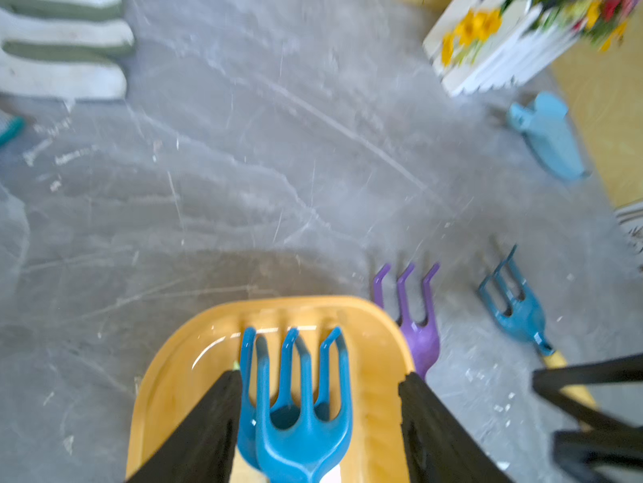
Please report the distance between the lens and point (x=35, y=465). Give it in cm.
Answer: Roughly 15.8 cm from the viewpoint.
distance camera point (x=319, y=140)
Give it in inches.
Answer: 11.4 in.
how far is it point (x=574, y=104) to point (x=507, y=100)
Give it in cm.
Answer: ~24.3 cm
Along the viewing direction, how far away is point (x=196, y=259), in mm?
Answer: Roughly 217 mm.
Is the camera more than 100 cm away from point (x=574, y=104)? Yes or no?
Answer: No
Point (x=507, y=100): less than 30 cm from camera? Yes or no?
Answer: No
